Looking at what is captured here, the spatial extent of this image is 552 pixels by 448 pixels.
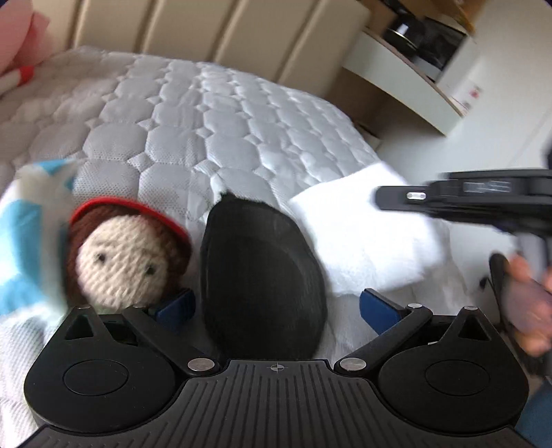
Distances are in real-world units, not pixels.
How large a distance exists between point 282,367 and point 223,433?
0.086 ft

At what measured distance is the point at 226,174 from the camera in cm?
26.4

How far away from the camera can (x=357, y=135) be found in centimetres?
56.3

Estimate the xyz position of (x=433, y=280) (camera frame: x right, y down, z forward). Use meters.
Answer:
(0.219, 0.073, 0.307)

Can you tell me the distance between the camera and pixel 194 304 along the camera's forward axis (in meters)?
0.134

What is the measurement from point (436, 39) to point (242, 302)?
1.632 metres

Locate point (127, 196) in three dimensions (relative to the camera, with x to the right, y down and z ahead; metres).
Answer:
(-0.126, -0.027, 0.191)

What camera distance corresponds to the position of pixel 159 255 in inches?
4.58

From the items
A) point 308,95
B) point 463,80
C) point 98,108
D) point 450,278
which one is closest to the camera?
point 98,108

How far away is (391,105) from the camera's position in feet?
4.661

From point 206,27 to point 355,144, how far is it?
0.437m

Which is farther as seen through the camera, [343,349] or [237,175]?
[237,175]

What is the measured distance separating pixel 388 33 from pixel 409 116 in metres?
0.531

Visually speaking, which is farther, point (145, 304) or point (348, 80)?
point (348, 80)

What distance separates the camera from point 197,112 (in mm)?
323

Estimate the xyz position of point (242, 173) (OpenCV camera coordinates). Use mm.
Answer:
(-37, -60, 276)

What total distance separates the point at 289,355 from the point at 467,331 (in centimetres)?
10.7

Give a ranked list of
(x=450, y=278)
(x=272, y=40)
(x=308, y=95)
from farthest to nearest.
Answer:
(x=308, y=95) > (x=272, y=40) > (x=450, y=278)

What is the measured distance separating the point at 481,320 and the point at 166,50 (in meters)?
0.676

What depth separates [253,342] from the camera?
0.466 feet

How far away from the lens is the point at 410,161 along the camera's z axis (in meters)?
1.322

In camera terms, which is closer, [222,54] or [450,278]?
[450,278]

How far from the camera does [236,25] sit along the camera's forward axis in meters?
0.461
